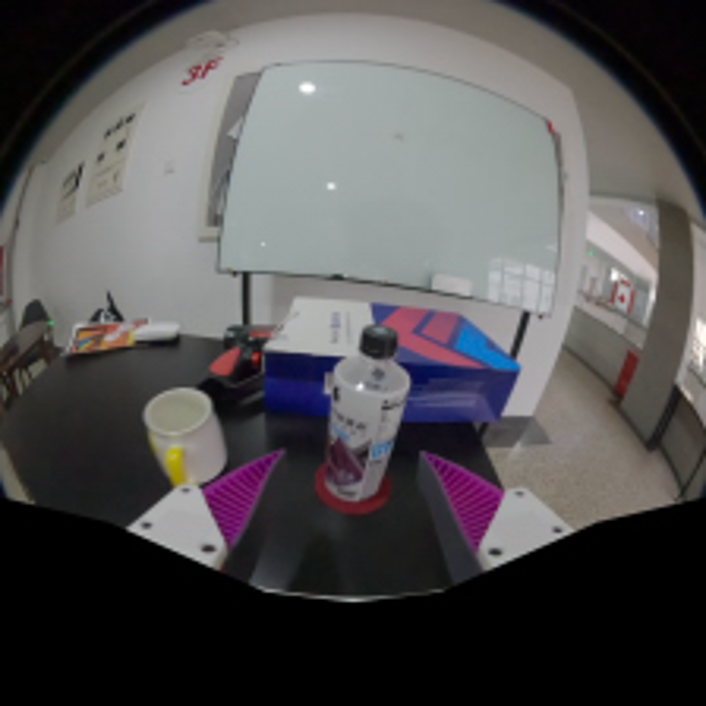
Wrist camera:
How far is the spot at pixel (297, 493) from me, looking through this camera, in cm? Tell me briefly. Relative to the camera, the spot at pixel (297, 493) sits at a depth of 27.9 cm.
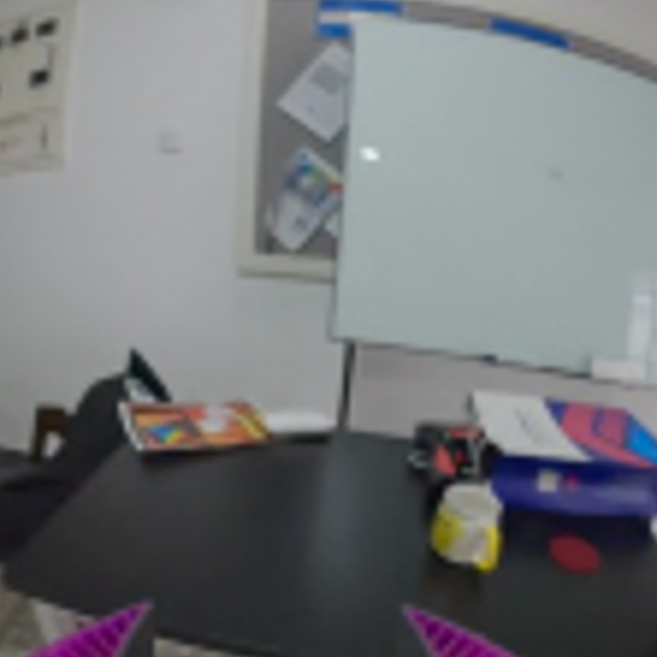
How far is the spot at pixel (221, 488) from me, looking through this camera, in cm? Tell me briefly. Relative to the camera, the spot at pixel (221, 488) sits at a depth of 79.8 cm.
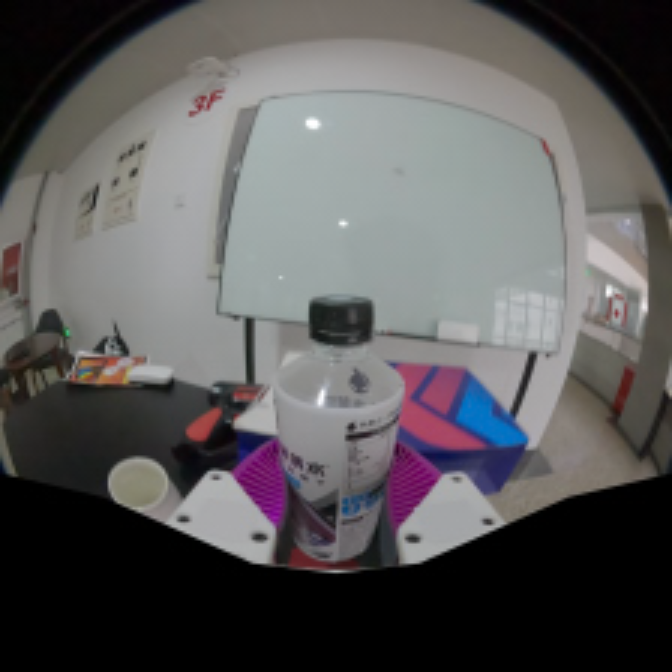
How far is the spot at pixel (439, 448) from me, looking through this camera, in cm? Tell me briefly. Relative to the camera, the spot at pixel (439, 448) sits at a depth of 28.6 cm.
